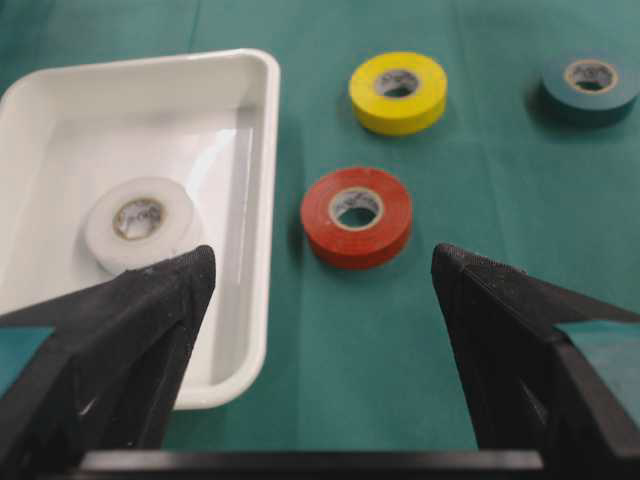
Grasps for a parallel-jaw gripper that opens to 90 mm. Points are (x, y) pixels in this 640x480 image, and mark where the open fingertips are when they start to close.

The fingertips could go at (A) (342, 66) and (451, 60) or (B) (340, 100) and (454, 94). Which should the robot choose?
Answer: B

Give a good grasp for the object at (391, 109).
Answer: [[340, 100], [454, 95]]

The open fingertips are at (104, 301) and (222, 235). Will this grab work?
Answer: No

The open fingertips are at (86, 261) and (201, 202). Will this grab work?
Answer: Yes

